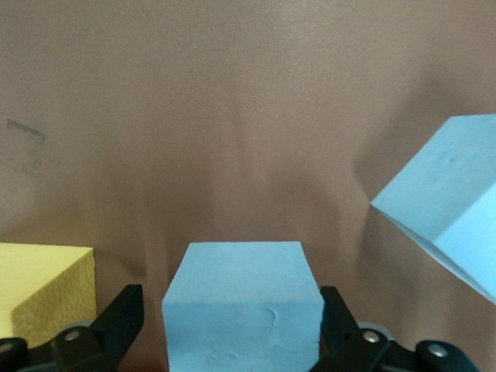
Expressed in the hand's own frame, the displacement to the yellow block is 7.9 centimeters left, 2.5 centimeters up and 3.1 centimeters back.
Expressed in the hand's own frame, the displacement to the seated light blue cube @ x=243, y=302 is 0.8 centimeters right, 2.4 centimeters up and 4.9 centimeters back.
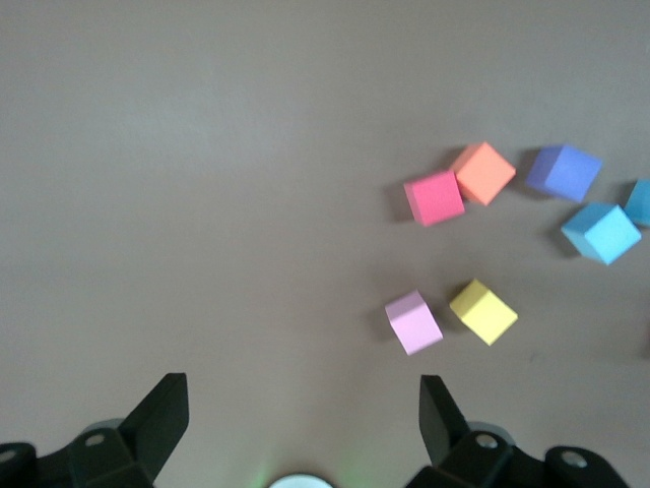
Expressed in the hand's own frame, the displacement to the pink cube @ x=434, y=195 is 15.6 centimeters right, 10.1 centimeters up and 39.2 centimeters forward.
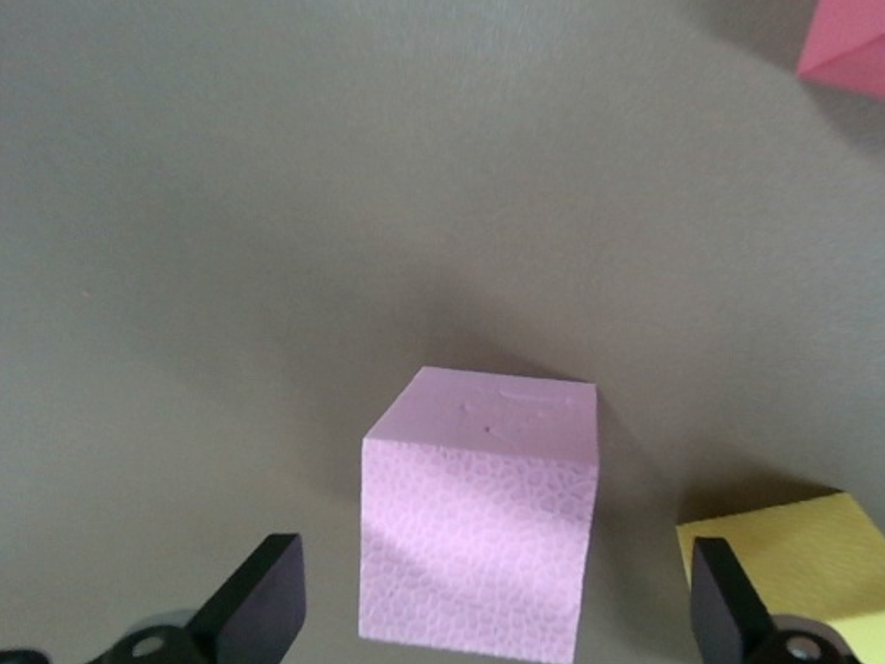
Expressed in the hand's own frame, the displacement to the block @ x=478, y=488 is 0.5 centimeters left, 2.1 centimeters up and 0.3 centimeters forward.
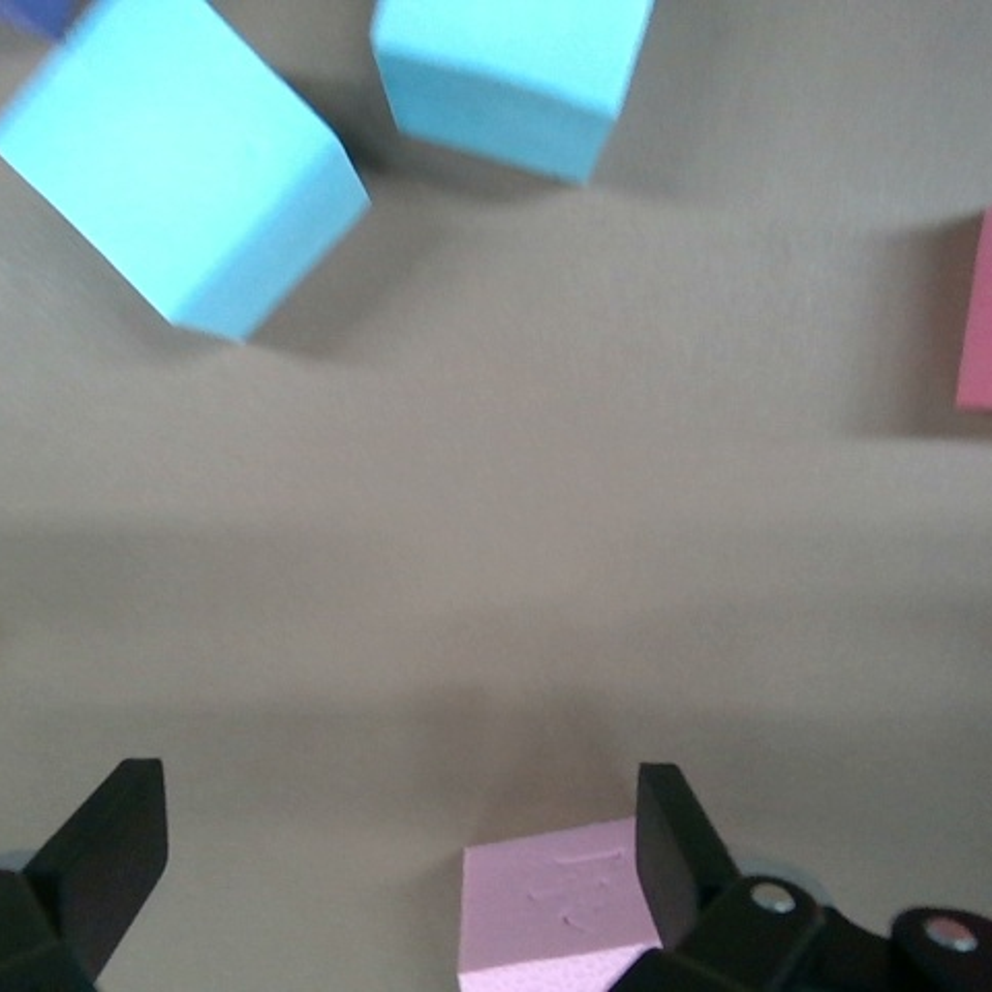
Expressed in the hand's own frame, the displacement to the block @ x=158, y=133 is 5.8 centimeters left, 14.7 centimeters up and 3.5 centimeters forward.
